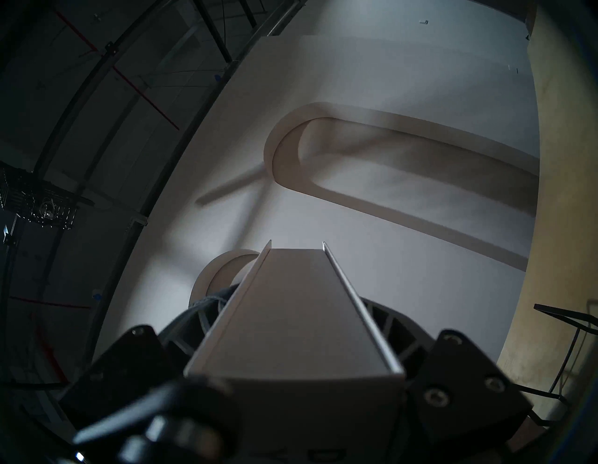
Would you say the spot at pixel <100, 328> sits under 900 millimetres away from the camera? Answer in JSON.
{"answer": false}

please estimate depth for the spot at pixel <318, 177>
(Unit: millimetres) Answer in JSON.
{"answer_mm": 1778}

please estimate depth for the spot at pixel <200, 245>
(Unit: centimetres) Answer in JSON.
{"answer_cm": 169.4}

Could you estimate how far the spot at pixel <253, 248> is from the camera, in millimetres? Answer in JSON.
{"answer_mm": 1562}

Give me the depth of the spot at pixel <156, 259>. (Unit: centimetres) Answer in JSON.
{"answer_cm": 178.6}

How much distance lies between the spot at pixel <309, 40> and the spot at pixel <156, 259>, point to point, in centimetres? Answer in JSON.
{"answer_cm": 247.3}

